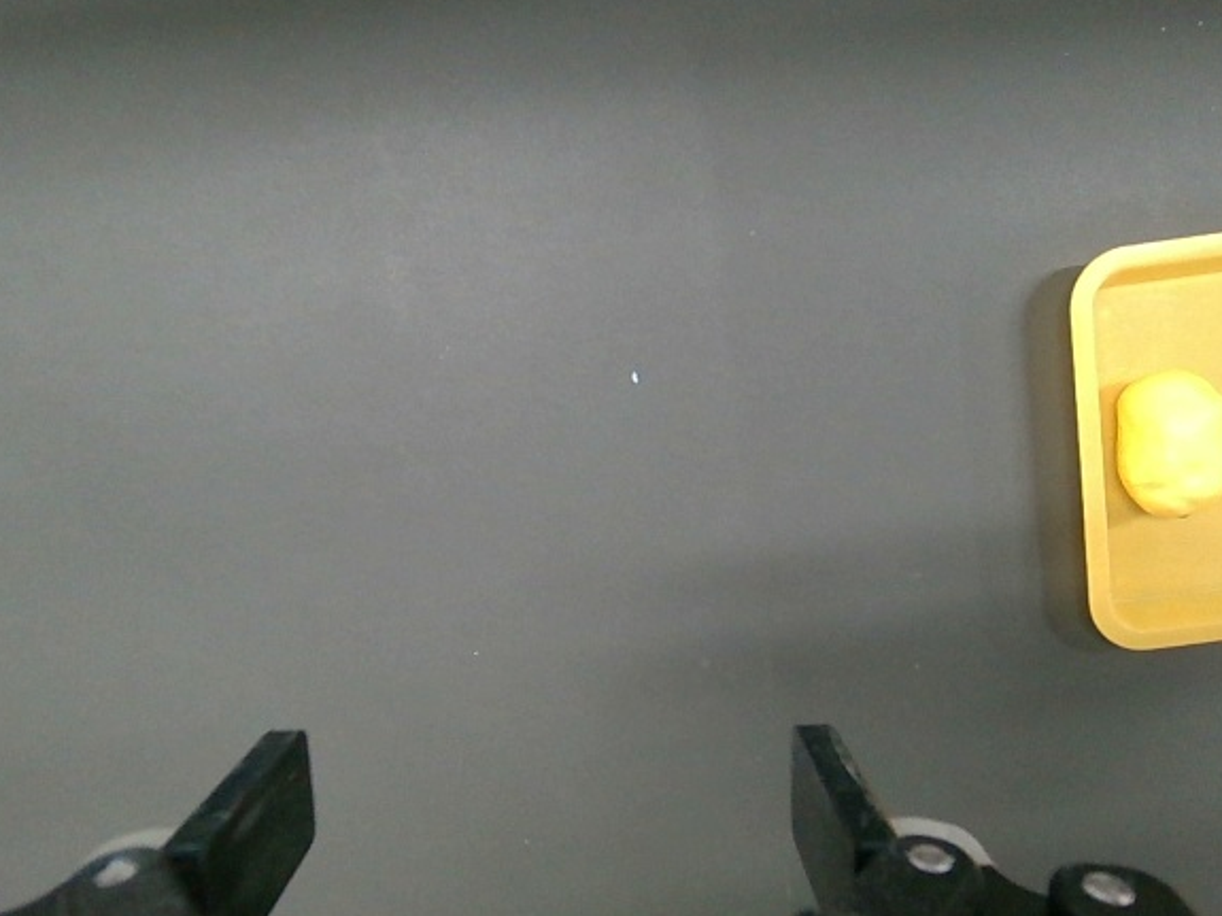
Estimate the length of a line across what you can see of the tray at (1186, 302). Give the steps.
Actual size ~ 26.1 cm
Edge pixels: (1175, 241), (1175, 645)
Apparent size = 645 - 241 = 404 px
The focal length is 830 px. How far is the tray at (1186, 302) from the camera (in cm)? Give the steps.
Distance from the camera = focal length * actual size / apparent size = 830 * 26.1 / 404 = 53.6 cm
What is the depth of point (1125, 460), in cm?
53.1
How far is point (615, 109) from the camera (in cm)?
53.4
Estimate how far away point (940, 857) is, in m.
0.104
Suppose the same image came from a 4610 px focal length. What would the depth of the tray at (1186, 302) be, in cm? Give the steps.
Distance from the camera = focal length * actual size / apparent size = 4610 * 26.1 / 404 = 297.8 cm
